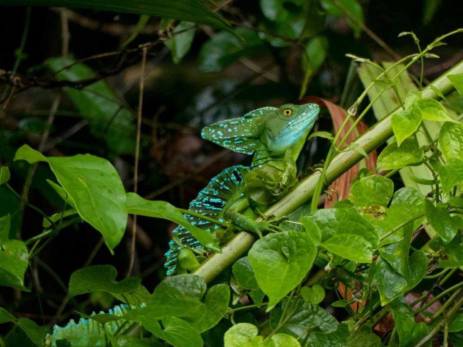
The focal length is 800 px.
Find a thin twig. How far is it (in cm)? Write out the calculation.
Pixel: (136, 162)
Opposite edges: (129, 275), (145, 48)
Apparent size = √((145 − 129)² + (275 − 48)²) = 228 px
Real size ≈ 15.1 cm
Distance = focal length × real size ÷ apparent size = 800 × 15.1 ÷ 228 = 53.0 cm
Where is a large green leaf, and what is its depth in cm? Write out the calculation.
Pixel: (392, 104)
Opposite edges: (370, 63), (427, 192)
Apparent size = √((427 − 370)² + (192 − 63)²) = 141 px
Real size ≈ 9.0 cm
Distance = focal length × real size ÷ apparent size = 800 × 9.0 ÷ 141 = 51.1 cm
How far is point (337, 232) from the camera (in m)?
0.322
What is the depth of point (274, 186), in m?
0.389
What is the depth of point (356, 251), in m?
0.316
